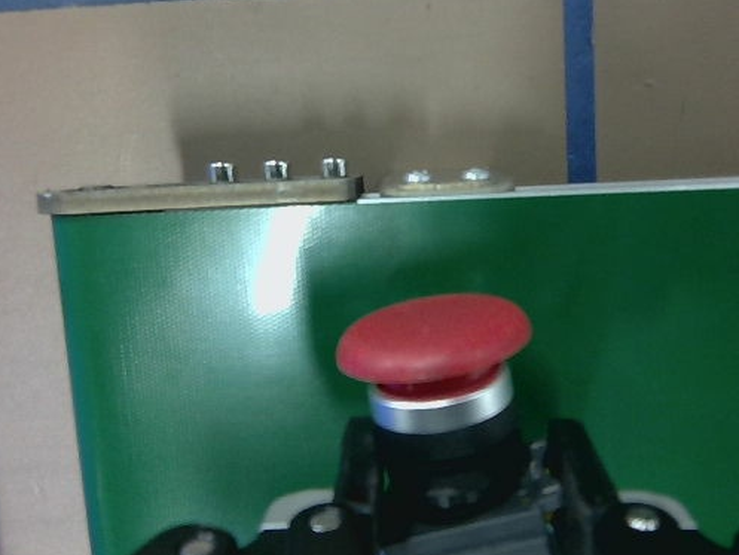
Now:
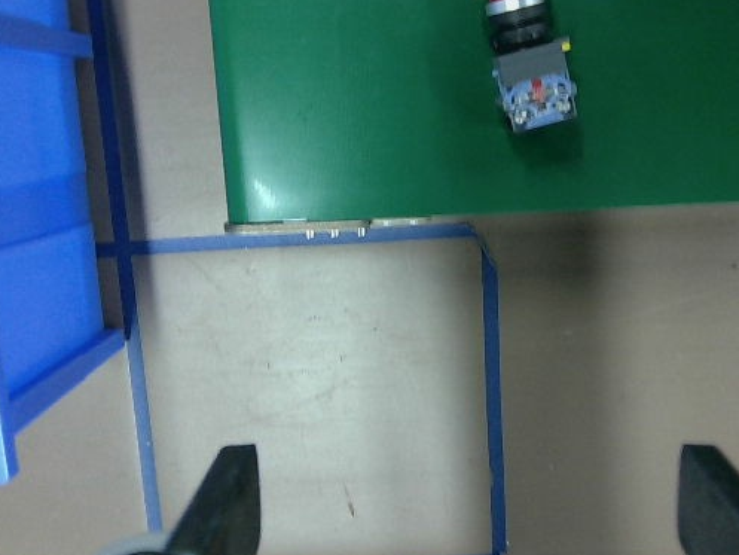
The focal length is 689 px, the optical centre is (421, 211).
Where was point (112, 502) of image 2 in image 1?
out of view
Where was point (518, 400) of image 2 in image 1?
out of view
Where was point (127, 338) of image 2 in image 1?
out of view
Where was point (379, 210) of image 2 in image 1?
out of view
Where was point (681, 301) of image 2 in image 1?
out of view
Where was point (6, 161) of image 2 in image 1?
out of view
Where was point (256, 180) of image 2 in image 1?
out of view
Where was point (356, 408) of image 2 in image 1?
out of view
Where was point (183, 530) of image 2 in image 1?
on the gripper
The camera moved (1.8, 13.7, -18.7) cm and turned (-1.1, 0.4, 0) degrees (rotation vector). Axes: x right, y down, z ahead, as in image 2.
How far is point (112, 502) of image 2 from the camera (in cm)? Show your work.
Match in image 1: out of view, so can't triangulate
Depth: about 47.8 cm
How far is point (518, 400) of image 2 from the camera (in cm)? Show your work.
Match in image 1: out of view, so can't triangulate
Depth: about 46.8 cm
